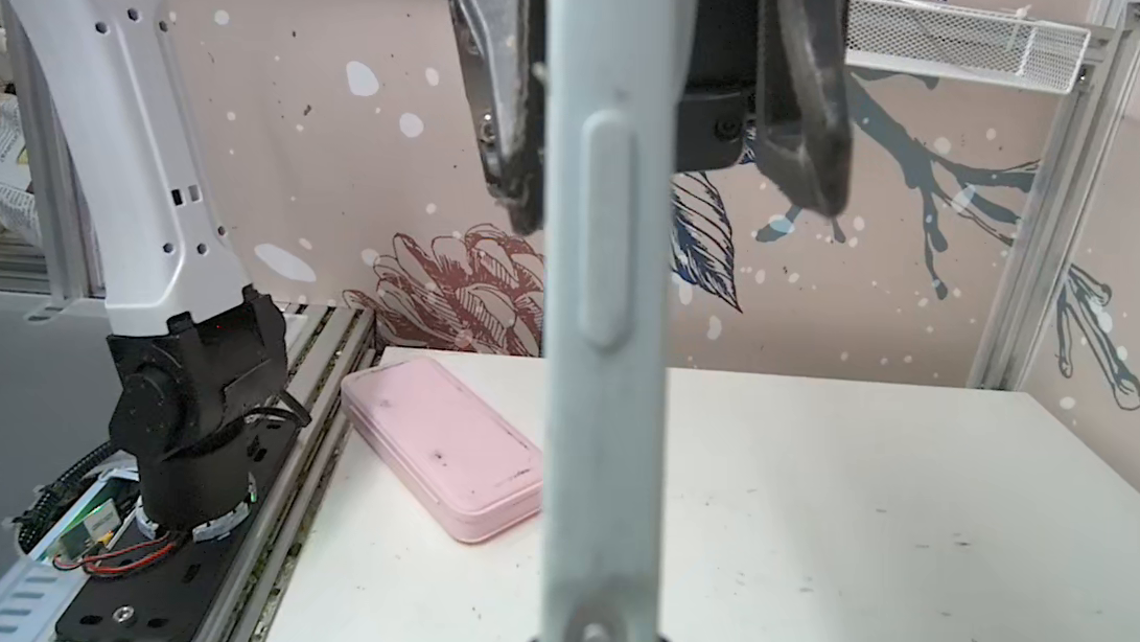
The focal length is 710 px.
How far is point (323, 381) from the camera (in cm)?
65.9
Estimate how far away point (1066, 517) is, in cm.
59.6
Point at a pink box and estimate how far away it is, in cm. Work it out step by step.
Location: (451, 448)
Edge pixels: (401, 480), (487, 404)
Size in the image = sqrt((487 - 401)^2 + (480 - 404)^2) = 115 px
Physical size ≈ 9.2 cm
Distance = focal length * physical size / size in the image = 710 * 9.2 / 115 = 56.8 cm
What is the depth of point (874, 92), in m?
0.73
